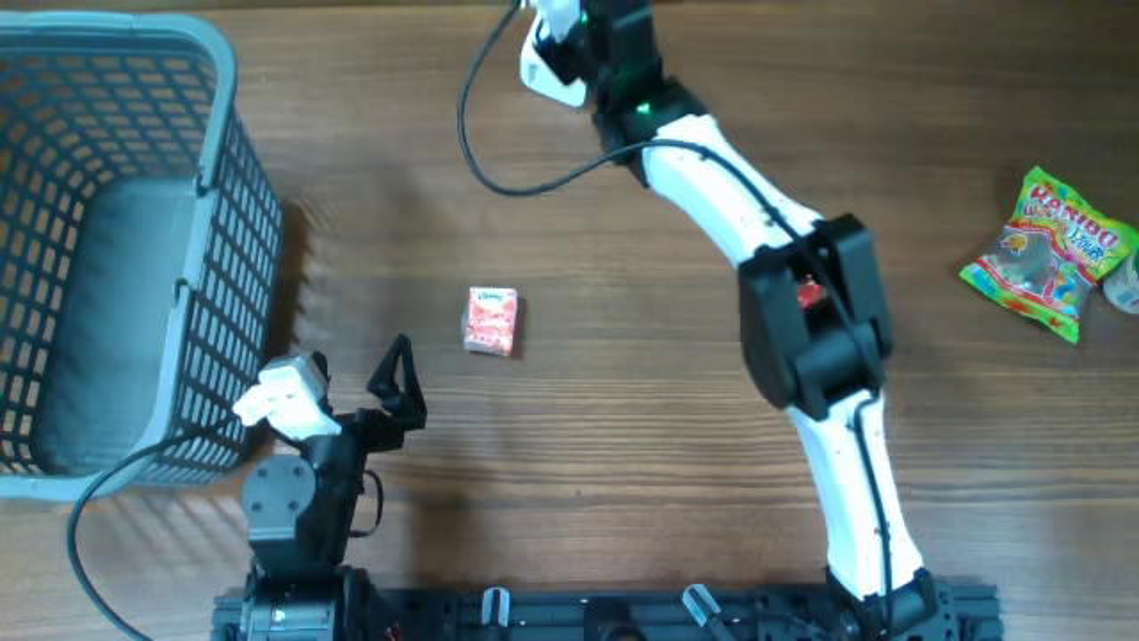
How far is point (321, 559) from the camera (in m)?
0.630
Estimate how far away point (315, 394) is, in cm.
79.8
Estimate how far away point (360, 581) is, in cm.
67.7
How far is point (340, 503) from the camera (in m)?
0.686
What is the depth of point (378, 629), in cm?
71.9
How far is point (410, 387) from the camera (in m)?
0.752
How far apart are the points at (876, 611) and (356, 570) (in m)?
0.430
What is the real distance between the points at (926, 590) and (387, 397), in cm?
48.6
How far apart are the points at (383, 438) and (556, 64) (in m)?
0.409
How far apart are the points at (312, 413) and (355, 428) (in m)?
0.043
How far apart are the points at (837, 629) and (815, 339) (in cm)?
30.1
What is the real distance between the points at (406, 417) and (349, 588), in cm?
15.3
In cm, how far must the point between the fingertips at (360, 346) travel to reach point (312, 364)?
5.1
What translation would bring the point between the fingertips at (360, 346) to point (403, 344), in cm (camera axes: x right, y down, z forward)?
4.7, -0.2, -2.5
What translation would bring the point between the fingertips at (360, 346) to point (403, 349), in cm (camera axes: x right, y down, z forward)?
4.7, 0.2, -2.9
